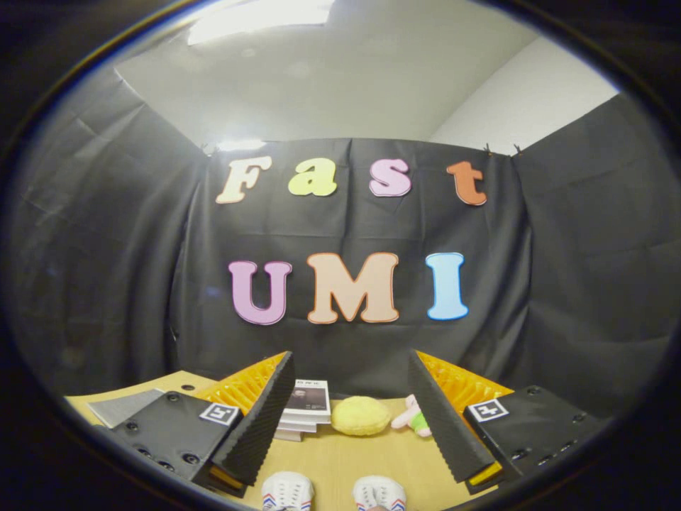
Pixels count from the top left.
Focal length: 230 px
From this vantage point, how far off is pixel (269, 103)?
161.7 centimeters
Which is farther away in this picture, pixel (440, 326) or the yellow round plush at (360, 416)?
Pixel (440, 326)
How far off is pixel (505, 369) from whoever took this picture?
73.9 centimeters
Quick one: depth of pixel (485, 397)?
7.1 centimeters
